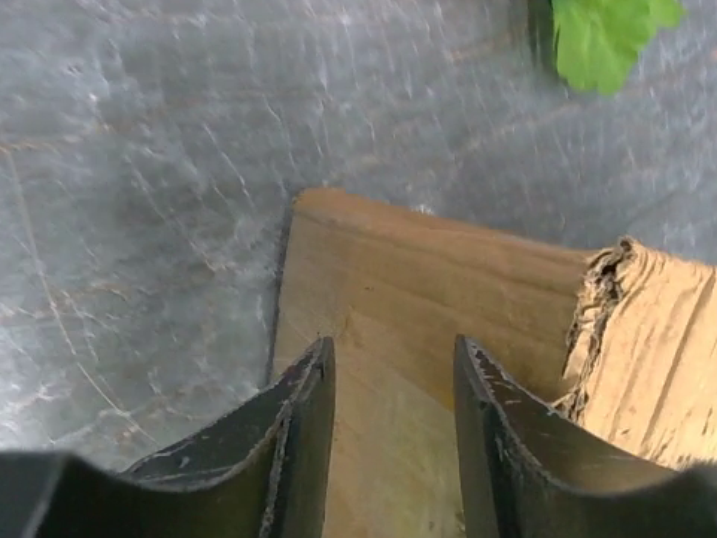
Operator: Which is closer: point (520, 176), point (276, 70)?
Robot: Point (276, 70)
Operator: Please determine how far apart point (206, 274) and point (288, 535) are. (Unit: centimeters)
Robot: Approx. 19.3 cm
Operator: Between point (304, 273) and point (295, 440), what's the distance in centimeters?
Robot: Approx. 15.8 cm
